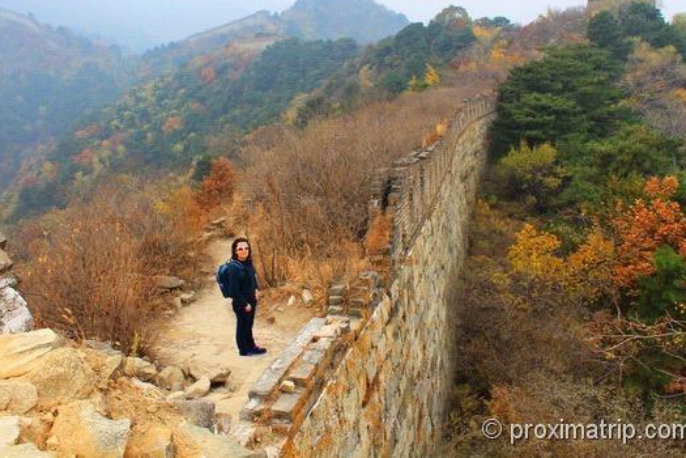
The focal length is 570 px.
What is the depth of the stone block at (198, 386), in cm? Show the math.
Edge pixels: (186, 397), (210, 380)
Actual size ≈ 23.0 cm
Size in the image = √((210 - 186)² + (397 - 380)²) = 29 px
Distance = focal length × actual size / size in the image = 570 × 23.0 / 29 = 452.1 cm
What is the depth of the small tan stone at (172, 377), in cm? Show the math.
Edge pixels: (156, 378), (185, 378)
Actual size ≈ 23.8 cm
Size in the image = 185 - 156 = 29 px
Distance = focal length × actual size / size in the image = 570 × 23.8 / 29 = 467.8 cm
